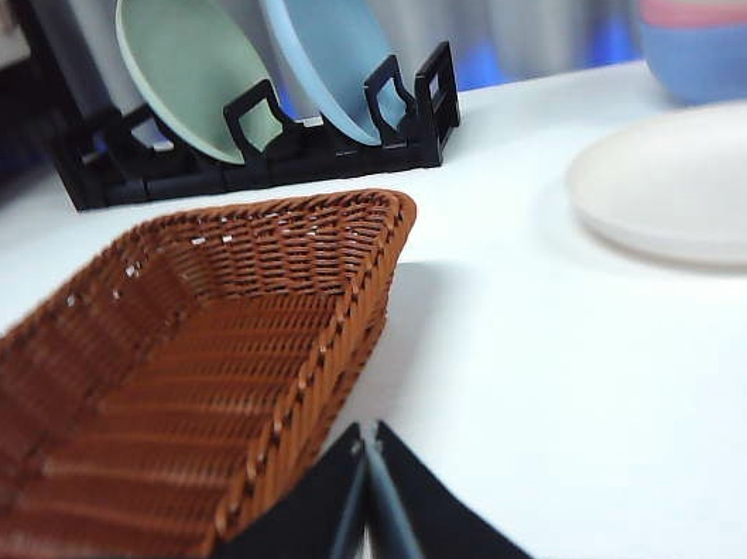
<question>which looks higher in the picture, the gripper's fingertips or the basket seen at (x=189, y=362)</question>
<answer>In the picture, the basket seen at (x=189, y=362) appears higher than the gripper's fingertips.</answer>
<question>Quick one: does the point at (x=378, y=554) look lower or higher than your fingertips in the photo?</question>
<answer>In the photo, the point at (x=378, y=554) appears lower than the fingertips.</answer>
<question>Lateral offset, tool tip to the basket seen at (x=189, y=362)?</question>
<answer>Close to 10.9 centimeters left.</answer>
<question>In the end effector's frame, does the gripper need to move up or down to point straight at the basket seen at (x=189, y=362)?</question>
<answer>Shift down.</answer>
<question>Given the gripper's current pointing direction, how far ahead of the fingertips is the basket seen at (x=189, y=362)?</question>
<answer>24.7 centimeters forward.</answer>
